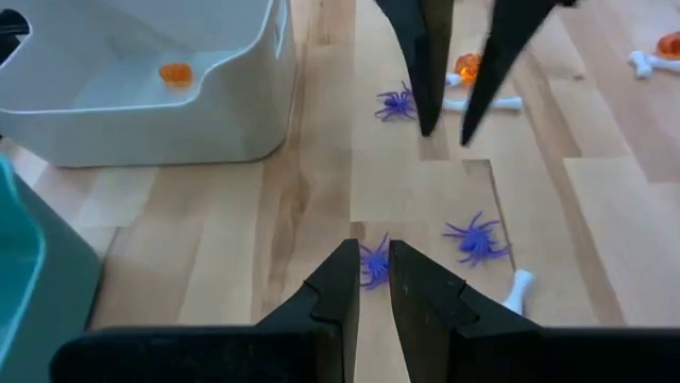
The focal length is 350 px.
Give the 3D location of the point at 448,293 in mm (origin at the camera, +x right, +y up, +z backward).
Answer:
(22, -20, -71)

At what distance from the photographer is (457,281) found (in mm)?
76

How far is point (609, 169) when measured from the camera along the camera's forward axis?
20.5cm

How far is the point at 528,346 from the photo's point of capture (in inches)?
1.55

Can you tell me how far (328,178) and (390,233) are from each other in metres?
0.05

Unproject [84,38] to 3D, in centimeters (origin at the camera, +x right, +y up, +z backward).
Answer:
(-21.2, 12.8, -28.0)

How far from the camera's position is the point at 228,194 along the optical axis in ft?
0.71

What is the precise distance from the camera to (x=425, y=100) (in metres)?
0.17

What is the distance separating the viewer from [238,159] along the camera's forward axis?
0.22m

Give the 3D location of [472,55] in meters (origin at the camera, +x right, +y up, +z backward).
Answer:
(0.099, 0.106, -0.261)

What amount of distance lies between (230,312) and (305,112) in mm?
146

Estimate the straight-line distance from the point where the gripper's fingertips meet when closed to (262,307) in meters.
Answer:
0.09

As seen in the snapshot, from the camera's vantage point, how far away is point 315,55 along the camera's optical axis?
288 millimetres

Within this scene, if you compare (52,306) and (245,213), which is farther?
(245,213)

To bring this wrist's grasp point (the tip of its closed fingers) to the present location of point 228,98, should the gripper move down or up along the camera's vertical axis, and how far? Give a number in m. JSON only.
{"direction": "up", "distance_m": 0.069}

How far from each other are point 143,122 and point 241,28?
0.13 meters

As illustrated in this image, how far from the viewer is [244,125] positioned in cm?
20.1

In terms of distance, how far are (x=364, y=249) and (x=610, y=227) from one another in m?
0.13

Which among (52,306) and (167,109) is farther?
(167,109)

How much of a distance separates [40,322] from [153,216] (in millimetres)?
82

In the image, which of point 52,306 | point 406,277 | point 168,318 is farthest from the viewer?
point 168,318

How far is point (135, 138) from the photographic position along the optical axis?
20.4cm

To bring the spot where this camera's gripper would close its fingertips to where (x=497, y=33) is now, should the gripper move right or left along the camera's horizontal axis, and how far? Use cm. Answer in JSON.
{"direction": "right", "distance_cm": 5.0}

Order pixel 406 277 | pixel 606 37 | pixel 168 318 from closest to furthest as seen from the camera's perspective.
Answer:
1. pixel 406 277
2. pixel 168 318
3. pixel 606 37

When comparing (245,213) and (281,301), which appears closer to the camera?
(281,301)

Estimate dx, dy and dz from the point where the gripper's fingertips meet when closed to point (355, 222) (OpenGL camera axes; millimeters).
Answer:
(-3, 3, -90)
